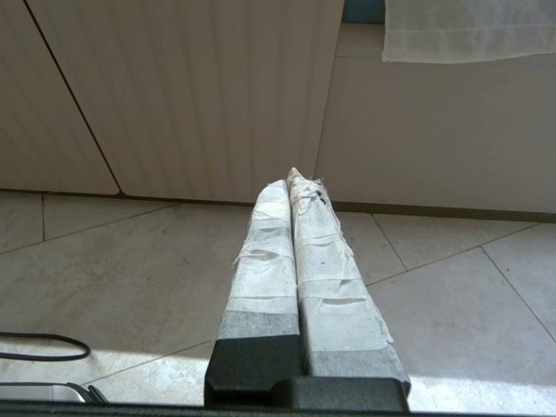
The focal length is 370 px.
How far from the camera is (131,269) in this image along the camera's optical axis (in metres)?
0.788

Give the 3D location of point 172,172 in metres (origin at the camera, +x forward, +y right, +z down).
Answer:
(0.766, -0.221, -0.074)

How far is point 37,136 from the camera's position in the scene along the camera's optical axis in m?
0.688

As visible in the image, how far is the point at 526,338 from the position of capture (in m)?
0.750

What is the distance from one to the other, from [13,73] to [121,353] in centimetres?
52.1

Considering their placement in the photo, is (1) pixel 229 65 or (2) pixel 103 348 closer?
(1) pixel 229 65

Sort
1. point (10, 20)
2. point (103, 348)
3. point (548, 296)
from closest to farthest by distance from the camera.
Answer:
point (10, 20)
point (103, 348)
point (548, 296)

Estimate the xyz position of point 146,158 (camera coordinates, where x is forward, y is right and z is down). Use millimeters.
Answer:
(733, -265, -100)

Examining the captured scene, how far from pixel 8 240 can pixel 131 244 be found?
0.288 m

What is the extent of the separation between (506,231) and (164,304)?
0.811 metres

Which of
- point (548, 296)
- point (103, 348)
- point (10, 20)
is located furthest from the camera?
point (548, 296)

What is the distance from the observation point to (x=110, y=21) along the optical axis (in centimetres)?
49.4

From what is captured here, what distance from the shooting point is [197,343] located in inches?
27.55

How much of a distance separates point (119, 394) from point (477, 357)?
67.5 cm

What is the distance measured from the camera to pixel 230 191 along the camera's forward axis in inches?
32.25

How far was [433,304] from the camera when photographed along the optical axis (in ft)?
2.571

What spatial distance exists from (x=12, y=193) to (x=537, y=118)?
1.132 meters

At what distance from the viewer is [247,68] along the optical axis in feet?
1.818

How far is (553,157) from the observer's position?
2.311ft

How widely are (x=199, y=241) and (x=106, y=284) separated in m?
0.216

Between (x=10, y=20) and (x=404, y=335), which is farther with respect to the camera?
(x=404, y=335)

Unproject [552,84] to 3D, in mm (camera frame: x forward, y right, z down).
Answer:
(572, 413, -187)

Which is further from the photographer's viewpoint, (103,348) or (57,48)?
(103,348)
